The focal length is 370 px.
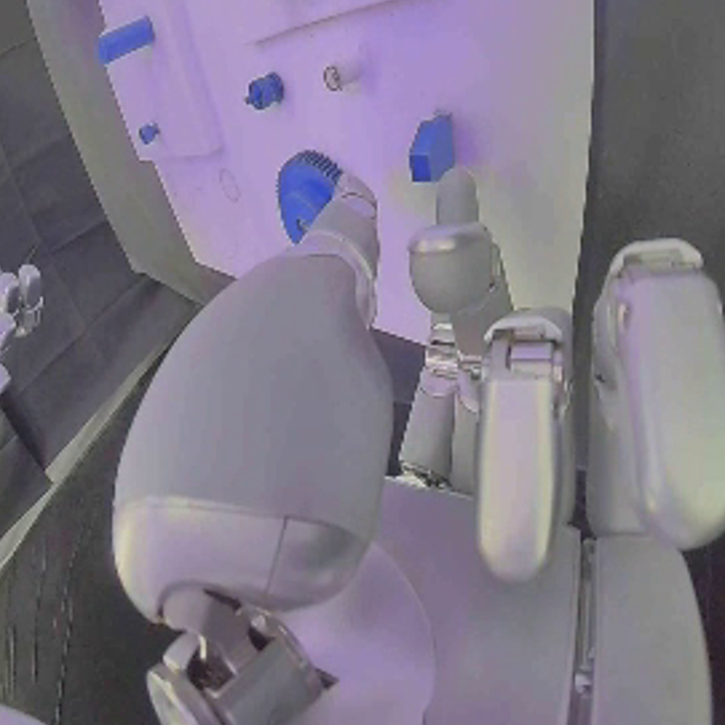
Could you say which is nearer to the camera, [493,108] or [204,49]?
[493,108]

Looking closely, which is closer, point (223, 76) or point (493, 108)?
point (493, 108)

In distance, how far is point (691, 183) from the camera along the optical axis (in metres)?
0.090

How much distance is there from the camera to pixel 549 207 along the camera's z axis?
4.95 inches

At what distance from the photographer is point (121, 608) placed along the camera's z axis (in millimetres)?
691

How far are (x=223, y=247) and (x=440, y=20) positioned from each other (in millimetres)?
275

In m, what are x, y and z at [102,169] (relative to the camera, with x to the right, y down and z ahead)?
(-0.423, -0.225, 0.467)

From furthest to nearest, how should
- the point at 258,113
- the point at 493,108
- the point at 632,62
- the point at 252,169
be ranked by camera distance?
the point at 252,169
the point at 258,113
the point at 493,108
the point at 632,62

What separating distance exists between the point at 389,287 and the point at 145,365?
53.73 inches

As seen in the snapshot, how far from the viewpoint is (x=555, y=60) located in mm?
93

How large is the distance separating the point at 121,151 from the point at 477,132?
18.01 inches

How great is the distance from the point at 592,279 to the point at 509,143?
0.062 metres

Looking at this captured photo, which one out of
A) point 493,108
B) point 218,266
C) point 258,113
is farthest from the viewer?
point 218,266

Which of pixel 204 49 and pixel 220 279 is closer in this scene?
pixel 204 49

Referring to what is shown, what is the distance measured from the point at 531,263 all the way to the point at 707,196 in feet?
0.254

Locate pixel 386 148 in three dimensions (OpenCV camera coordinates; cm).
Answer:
(1.1, -7.9, 15.6)

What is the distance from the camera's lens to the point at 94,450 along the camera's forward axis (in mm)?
1021

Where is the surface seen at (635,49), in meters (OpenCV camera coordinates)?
(0.088, -0.077, 0.077)

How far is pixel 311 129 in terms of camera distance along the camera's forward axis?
0.176m

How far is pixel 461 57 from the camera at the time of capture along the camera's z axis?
11.1 cm

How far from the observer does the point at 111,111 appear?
0.336 meters

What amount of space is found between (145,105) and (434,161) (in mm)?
263

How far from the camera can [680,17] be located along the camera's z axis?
0.062 metres
